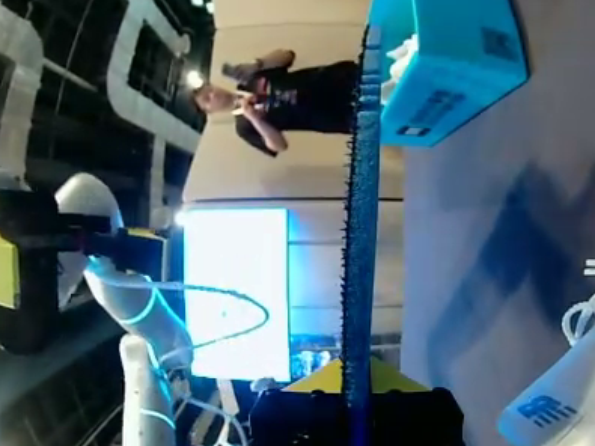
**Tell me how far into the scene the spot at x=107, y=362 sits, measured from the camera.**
3.85 m.

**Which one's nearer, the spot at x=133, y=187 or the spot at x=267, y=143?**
The spot at x=267, y=143.

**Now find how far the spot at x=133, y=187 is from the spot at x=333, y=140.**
3.89 m.

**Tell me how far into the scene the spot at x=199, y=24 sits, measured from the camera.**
5.01 m.

